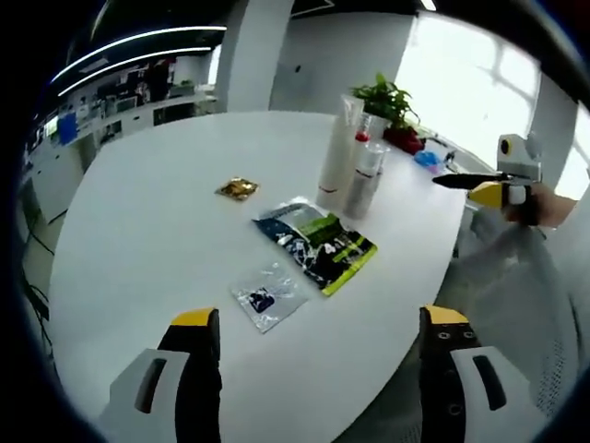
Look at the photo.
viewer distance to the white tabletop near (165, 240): 0.204 m
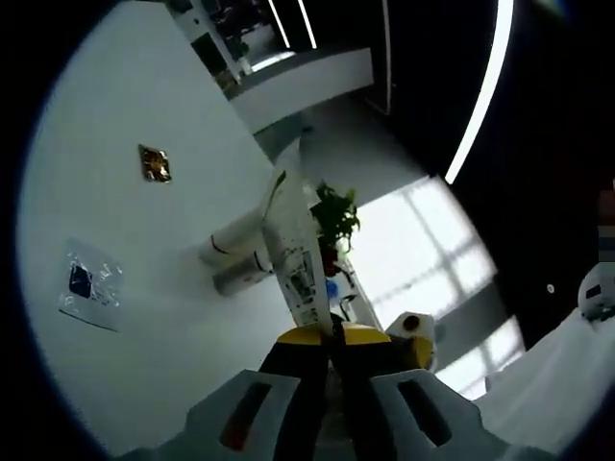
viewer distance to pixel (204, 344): 0.172 m
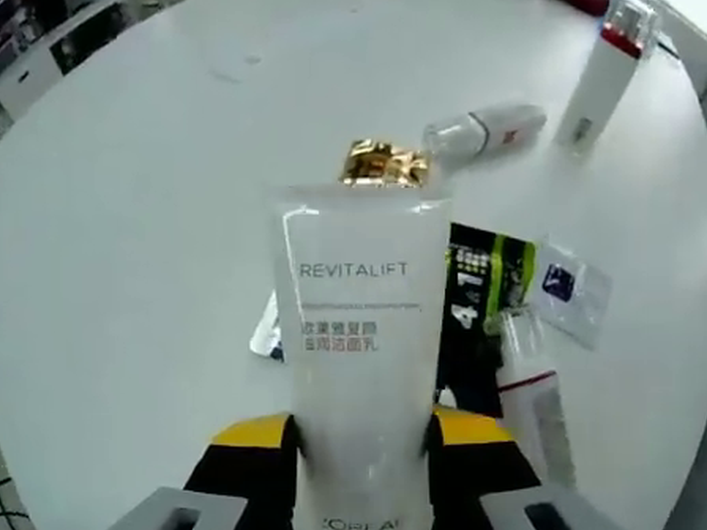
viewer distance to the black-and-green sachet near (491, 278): 0.198 m
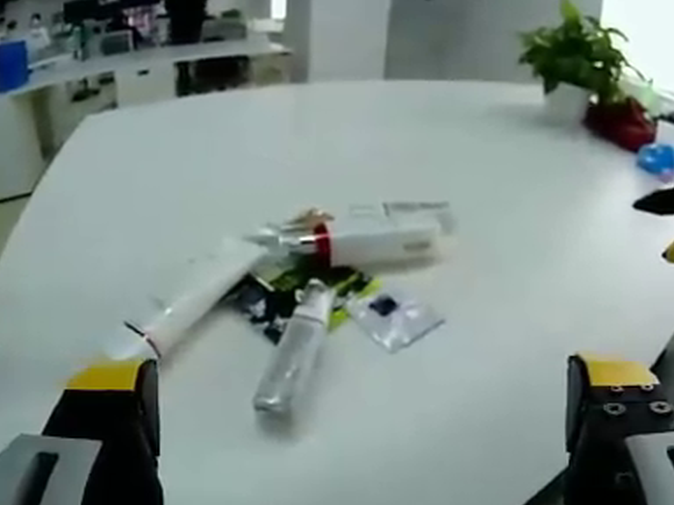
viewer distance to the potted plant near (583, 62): 0.722 m
